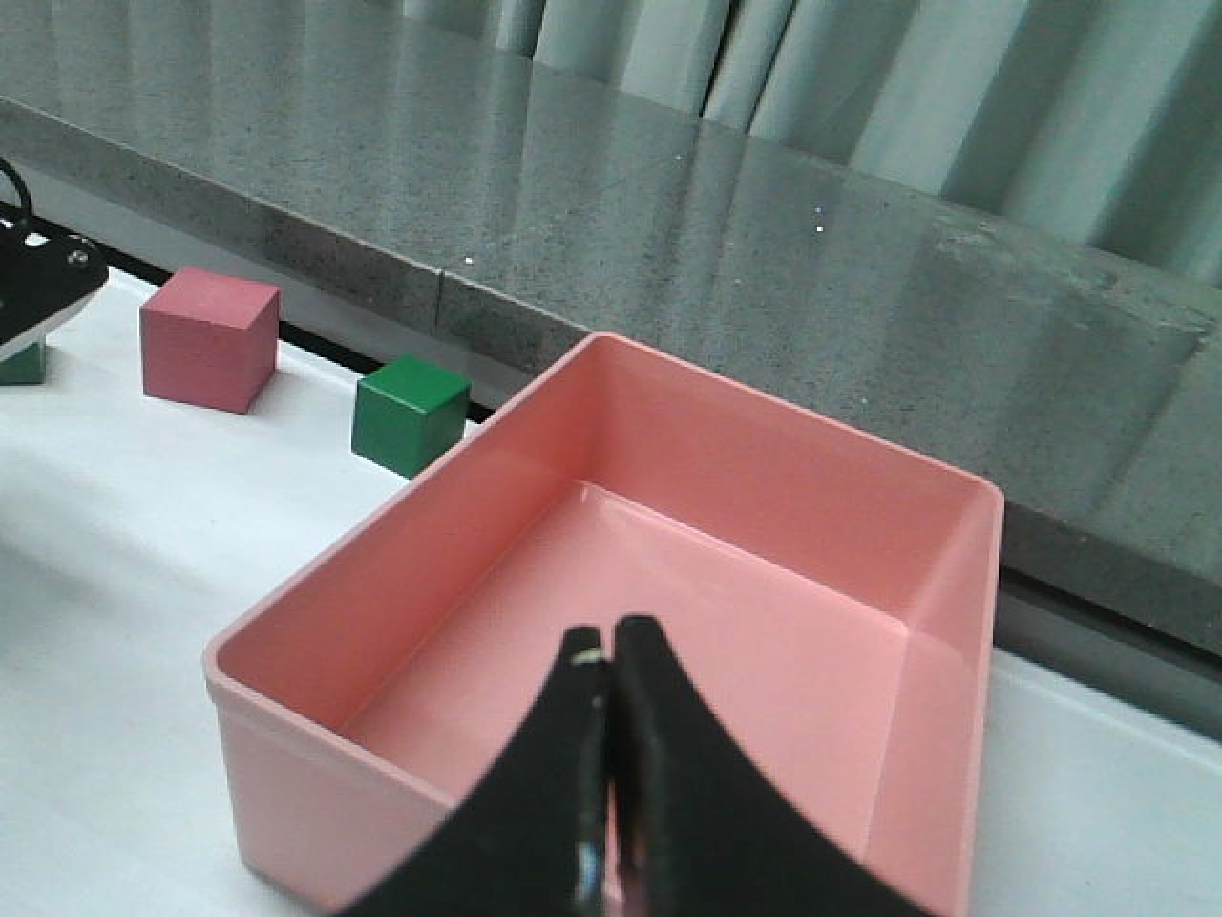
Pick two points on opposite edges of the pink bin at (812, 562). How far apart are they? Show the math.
Real size ≈ 29.5 cm
Edges: (239, 619), (990, 626)
Apparent size = √((990 - 239)² + (626 - 619)²) = 751 px
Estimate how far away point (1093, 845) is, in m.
0.441
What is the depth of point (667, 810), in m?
0.074
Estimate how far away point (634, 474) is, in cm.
56.6
